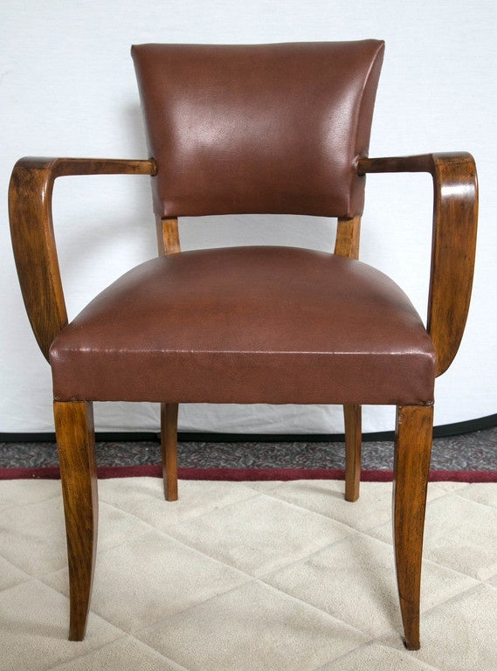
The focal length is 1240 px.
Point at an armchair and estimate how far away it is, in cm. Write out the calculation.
Position in the image: (250, 289)
Edges: (79, 639), (293, 44)
Size in the image = √((293 − 79)² + (639 − 44)²) = 632 px
Real size ≈ 86.8 cm
Distance = focal length × real size ÷ size in the image = 1240 × 86.8 ÷ 632 = 170.3 cm
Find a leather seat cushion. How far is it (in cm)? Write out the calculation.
Position in the image: (246, 333)
Edges: (58, 335), (424, 330)
Size in the image = √((424 − 58)² + (335 − 330)²) = 366 px
Real size ≈ 48.7 cm
Distance = focal length × real size ÷ size in the image = 1240 × 48.7 ÷ 366 = 165.0 cm
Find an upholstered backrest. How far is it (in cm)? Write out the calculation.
Position in the image: (258, 126)
Edges: (146, 127), (369, 122)
Size in the image = √((369 − 146)² + (127 − 122)²) = 223 px
Real size ≈ 37.4 cm
Distance = focal length × real size ÷ size in the image = 1240 × 37.4 ÷ 223 = 208.0 cm
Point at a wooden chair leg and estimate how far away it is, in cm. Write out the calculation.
Position in the image: (410, 508)
Edges: (407, 648), (412, 405)
Size in the image = √((412 − 407)² + (648 − 405)²) = 243 px
Real size ≈ 33.0 cm
Distance = focal length × real size ÷ size in the image = 1240 × 33.0 ÷ 243 = 168.4 cm
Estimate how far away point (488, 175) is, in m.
2.437
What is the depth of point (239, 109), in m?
2.072
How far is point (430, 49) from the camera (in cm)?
236.2
